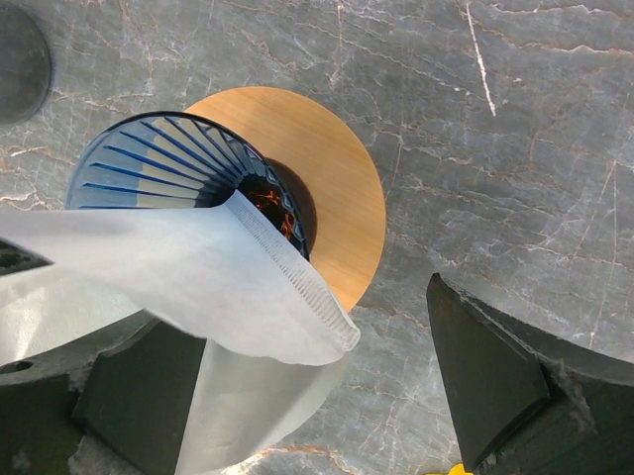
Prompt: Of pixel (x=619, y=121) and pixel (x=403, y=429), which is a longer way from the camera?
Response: pixel (x=403, y=429)

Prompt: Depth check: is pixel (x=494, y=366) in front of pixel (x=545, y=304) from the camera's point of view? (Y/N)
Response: Y

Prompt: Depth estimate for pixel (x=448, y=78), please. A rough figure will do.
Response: 10 inches

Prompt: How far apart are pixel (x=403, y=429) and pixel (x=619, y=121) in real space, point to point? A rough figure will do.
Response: 9 inches

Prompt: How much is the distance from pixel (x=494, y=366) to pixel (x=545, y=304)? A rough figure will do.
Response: 8 inches

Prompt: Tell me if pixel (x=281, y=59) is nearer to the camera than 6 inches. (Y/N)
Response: N

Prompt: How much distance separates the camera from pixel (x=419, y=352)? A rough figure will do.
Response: 11 inches

